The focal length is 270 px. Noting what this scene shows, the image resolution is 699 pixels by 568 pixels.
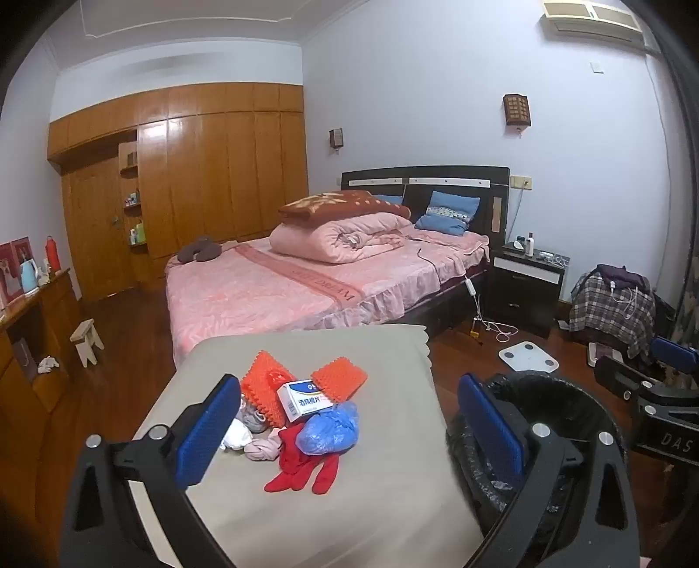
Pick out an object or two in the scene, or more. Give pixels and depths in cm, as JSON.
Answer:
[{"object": "crumpled blue plastic cover", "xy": [330, 428], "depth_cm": 32.5}, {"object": "red glove", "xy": [306, 470], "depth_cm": 30.6}]

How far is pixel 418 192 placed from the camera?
7.071 feet

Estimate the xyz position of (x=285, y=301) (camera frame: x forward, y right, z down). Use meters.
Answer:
(1.010, -0.245, 0.015)

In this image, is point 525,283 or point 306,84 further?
point 306,84

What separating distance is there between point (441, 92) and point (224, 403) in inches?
98.42

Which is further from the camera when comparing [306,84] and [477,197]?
[306,84]

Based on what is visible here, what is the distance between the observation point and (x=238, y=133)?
8.888 ft

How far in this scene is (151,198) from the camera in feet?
7.614

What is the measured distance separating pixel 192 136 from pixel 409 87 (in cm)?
247.1

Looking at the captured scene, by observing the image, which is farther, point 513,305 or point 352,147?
point 352,147

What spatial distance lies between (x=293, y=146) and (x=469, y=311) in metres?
3.127

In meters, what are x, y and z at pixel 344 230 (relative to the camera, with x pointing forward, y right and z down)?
(1.366, -0.028, -0.350)

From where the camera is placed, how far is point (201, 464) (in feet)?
0.225

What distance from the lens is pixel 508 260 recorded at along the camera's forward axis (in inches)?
55.95

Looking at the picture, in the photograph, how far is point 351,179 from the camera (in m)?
2.797

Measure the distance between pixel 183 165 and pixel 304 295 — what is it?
2742 millimetres

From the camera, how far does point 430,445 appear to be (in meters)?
0.347

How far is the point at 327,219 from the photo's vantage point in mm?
1304
